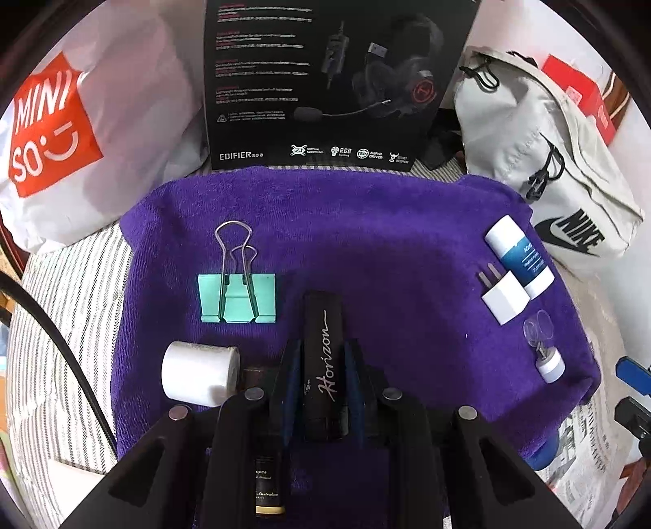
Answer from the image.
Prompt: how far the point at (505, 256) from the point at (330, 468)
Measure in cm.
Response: about 21.2 centimeters

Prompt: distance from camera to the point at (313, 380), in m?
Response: about 0.107 meters

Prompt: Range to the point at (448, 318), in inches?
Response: about 6.0 inches

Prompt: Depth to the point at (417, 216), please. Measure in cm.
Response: about 18.7 centimeters

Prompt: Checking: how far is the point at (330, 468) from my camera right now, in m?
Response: about 0.098 meters

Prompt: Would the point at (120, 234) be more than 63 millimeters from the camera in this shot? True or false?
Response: true

